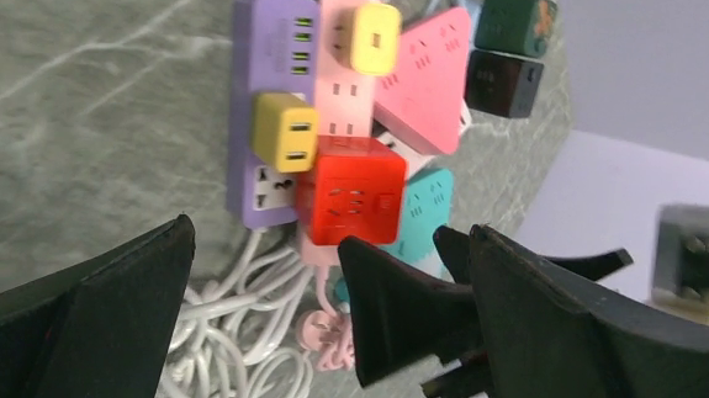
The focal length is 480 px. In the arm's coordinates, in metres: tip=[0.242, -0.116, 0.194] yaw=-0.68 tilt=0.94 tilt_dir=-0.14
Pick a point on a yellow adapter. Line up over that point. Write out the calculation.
Yellow adapter: pixel (285, 121)
Where the gripper would land: (76, 107)
Offset right in the image ≈ 0.082 m
Offset up in the image ≈ -0.012 m
Image right, in the arm's axes = (cos(yaw), sin(yaw)) = (cos(-0.68), sin(-0.68)) = (0.778, -0.629)
Image up, in the arm's axes = (-sin(yaw), cos(yaw)) = (0.629, 0.778)
Move = offset right × image right + offset up × image up = 0.082 × (0.778, -0.629) + (-0.012) × (0.629, 0.778) = (0.056, -0.061) m
Target = tip + move = (0.242, -0.116) + (0.056, -0.061) = (0.298, -0.177) m
Length of the move = √(0.056² + (-0.061)²) = 0.083 m
Lined up already (within 0.02 m)? 0.083 ≥ 0.02, so no
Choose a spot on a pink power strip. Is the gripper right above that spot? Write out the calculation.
Pink power strip: pixel (419, 97)
Where the gripper would land: (76, 107)
Offset right in the image ≈ 0.249 m
Offset up in the image ≈ -0.039 m (measured parallel to the ground, though from here the point appears above the landing spot)
Image right, in the arm's axes = (cos(yaw), sin(yaw)) = (cos(-0.68), sin(-0.68)) = (0.778, -0.629)
Image up, in the arm's axes = (-sin(yaw), cos(yaw)) = (0.629, 0.778)
Move = offset right × image right + offset up × image up = 0.249 × (0.778, -0.629) + (-0.039) × (0.629, 0.778) = (0.169, -0.187) m
Target = tip + move = (0.242, -0.116) + (0.169, -0.187) = (0.411, -0.303) m
Length of the move = √(0.169² + (-0.187)²) = 0.252 m
Lined up (within 0.02 m)? 0.252 ≥ 0.02, so no
